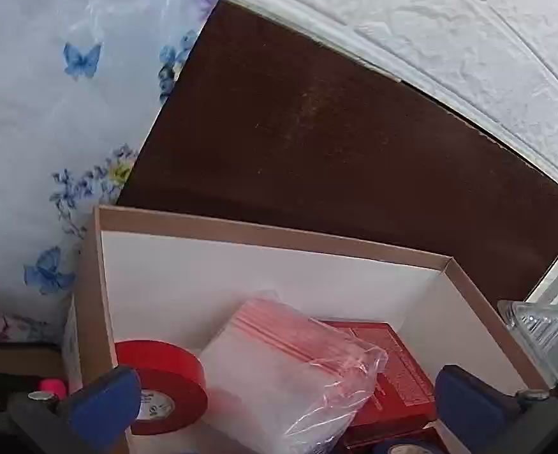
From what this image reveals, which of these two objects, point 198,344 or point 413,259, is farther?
point 413,259

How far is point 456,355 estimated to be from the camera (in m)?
0.365

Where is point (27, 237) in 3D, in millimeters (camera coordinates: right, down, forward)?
(-139, 4, 236)

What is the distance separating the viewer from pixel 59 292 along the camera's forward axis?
265 millimetres

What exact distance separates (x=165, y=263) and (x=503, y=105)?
1.032 ft

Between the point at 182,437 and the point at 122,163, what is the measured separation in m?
0.169

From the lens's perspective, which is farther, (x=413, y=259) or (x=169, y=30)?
(x=413, y=259)

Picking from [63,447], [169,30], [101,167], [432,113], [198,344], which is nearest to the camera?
[63,447]

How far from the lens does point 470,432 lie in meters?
0.106

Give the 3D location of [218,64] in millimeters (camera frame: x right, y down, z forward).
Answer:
(-30, -82, 228)

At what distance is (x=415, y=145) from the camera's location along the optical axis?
0.311 meters

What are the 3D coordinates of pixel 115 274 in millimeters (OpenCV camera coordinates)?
(-94, 27, 260)

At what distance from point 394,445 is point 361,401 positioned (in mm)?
88

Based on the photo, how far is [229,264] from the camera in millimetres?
292

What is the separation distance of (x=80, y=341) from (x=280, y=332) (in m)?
0.122

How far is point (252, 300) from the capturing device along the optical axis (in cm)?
31.7

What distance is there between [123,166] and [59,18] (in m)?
0.086

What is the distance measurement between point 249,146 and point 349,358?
5.24 inches

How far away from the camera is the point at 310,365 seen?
25.8 cm

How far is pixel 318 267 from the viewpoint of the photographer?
0.328m

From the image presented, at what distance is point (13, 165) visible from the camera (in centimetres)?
21.0

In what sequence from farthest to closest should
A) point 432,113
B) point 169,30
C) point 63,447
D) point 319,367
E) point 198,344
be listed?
1. point 198,344
2. point 432,113
3. point 319,367
4. point 169,30
5. point 63,447

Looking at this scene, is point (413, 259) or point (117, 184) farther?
point (413, 259)
